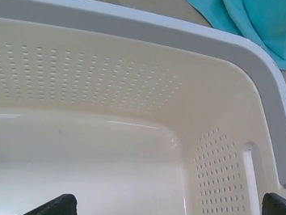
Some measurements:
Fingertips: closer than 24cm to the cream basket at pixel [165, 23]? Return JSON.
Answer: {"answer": true}
